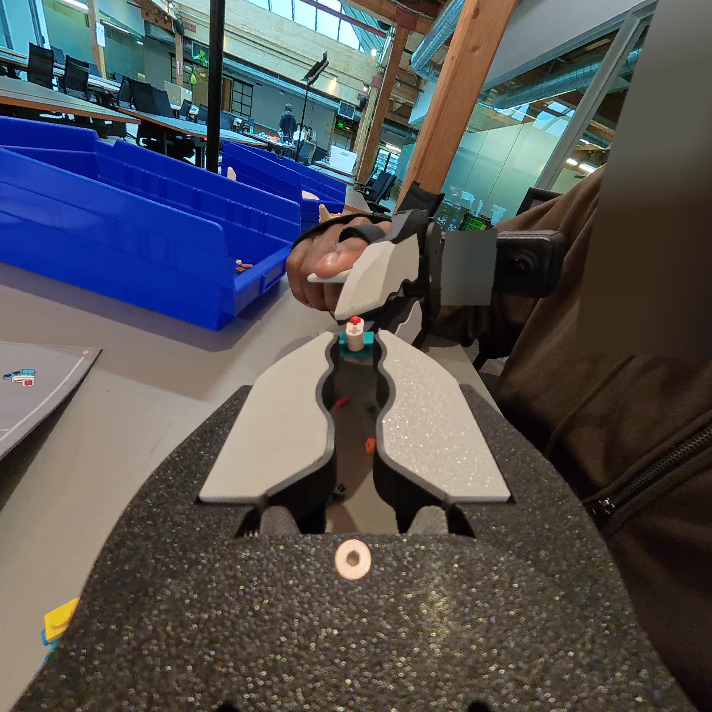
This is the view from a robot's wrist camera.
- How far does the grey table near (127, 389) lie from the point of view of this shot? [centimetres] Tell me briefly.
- I'd estimate 20.5 cm.
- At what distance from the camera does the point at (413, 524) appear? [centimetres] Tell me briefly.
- Roughly 5.8 cm.
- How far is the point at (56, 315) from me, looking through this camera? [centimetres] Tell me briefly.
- That's 24.3 cm.
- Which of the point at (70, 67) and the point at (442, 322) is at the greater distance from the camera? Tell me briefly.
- That would be the point at (70, 67).
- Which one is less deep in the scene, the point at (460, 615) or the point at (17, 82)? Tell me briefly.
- The point at (460, 615) is nearer.
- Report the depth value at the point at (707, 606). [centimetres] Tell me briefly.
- That's 16.4 cm.
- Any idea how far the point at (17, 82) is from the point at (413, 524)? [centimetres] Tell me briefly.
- approx 349.1 cm
